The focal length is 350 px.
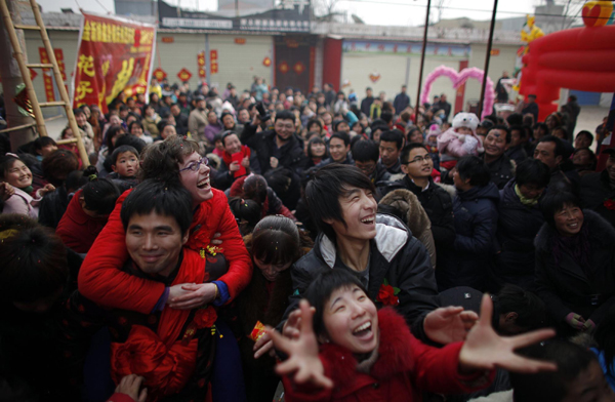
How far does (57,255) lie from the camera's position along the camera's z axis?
62.5 inches

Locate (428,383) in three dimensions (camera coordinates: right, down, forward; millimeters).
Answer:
(412, 616, 1191)

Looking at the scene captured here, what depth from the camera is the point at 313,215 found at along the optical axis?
170 centimetres

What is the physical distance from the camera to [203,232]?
173 centimetres

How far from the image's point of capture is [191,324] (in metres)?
1.58

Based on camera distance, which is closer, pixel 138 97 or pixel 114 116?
pixel 114 116

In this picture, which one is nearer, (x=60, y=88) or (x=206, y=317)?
(x=206, y=317)

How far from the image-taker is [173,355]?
1.50 m

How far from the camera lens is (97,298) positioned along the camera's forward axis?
140 cm

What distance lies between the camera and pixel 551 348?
1345mm

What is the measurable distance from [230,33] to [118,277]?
18.4 metres

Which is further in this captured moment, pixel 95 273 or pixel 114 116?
pixel 114 116

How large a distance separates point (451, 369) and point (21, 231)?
1851mm

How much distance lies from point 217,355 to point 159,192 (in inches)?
31.9

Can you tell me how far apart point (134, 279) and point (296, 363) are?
85 centimetres

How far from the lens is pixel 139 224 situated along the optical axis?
56.4 inches

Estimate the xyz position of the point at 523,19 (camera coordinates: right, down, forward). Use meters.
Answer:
(17.36, -14.56, 28.30)

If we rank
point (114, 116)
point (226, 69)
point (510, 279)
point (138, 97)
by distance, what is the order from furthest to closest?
point (226, 69), point (138, 97), point (114, 116), point (510, 279)

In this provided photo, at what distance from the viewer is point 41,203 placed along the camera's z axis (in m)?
2.84

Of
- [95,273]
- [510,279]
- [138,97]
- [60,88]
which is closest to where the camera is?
[95,273]

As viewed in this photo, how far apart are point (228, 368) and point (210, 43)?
1849cm

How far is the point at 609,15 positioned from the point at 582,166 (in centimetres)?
282

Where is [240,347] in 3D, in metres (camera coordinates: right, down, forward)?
(-0.36, 0.78, 1.87)
